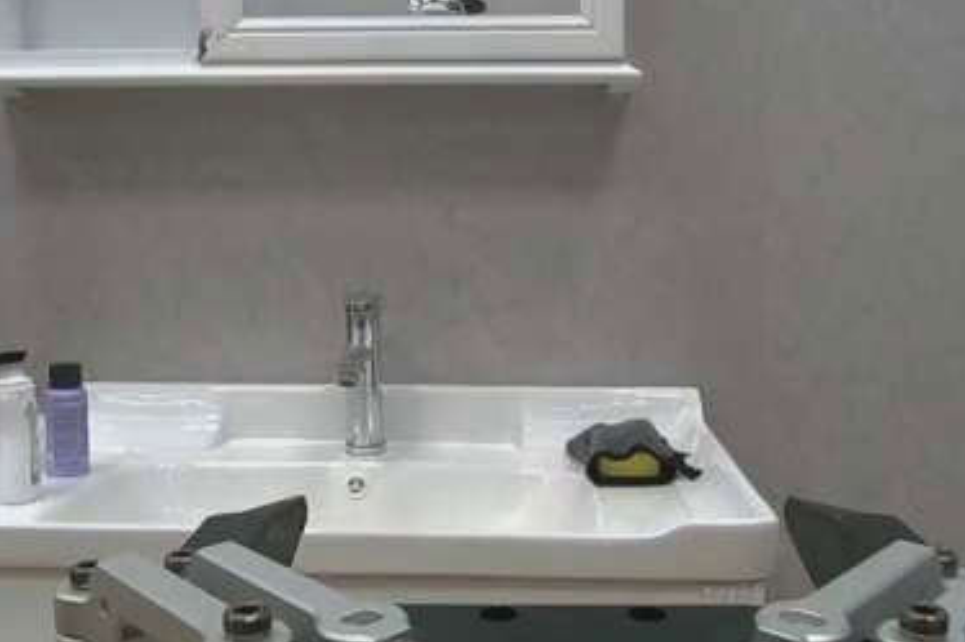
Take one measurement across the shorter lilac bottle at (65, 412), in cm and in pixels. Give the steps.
Real span ≈ 12.6 cm
Edge pixels: (63, 362), (69, 477)
Apparent span = √((69 - 63)² + (477 - 362)²) = 115 px
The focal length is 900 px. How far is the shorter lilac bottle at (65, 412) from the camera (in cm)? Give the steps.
Depth = focal length · real span / apparent span = 900 · 12.6 / 115 = 98.6 cm
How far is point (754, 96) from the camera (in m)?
1.083
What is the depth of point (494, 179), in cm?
109.8
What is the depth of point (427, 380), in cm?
111.1
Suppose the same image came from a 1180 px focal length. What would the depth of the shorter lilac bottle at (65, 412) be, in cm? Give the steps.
Depth = focal length · real span / apparent span = 1180 · 12.6 / 115 = 129.3 cm
